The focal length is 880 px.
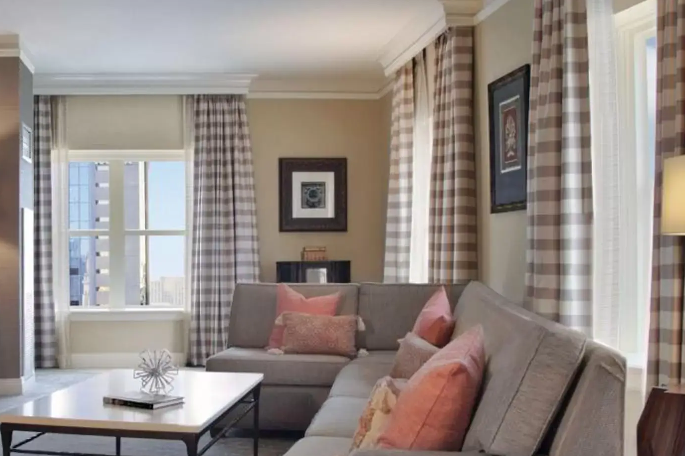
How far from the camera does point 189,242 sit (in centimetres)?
833

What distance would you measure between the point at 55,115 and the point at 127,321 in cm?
207

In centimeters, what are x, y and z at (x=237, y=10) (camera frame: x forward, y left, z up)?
(619, 74, 149)

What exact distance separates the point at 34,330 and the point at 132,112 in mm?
2292

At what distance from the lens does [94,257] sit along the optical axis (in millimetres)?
8348

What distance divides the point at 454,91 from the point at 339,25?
108 centimetres

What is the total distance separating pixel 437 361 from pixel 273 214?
615 cm

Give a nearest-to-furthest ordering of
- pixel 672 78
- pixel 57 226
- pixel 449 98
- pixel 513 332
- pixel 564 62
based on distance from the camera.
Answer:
1. pixel 513 332
2. pixel 672 78
3. pixel 564 62
4. pixel 449 98
5. pixel 57 226

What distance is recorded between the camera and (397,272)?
24.8 ft

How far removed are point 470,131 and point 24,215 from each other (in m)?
3.47

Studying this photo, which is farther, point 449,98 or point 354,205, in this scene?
point 354,205

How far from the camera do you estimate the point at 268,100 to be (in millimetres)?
8663

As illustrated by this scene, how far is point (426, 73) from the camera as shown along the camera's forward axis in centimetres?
716

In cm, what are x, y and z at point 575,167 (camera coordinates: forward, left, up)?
(462, -112, 29)

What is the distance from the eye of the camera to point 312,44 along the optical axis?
24.0 feet

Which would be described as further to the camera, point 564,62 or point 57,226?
point 57,226

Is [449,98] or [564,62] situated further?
[449,98]

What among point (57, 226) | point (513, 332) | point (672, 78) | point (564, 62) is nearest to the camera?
point (513, 332)

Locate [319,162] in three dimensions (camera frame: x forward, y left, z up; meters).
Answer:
(8.63, 0.25, 0.62)

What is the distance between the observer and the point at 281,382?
5.07 metres

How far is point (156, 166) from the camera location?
27.7 feet

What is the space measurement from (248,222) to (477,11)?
9.99 ft

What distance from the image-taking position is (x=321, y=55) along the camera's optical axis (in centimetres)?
770
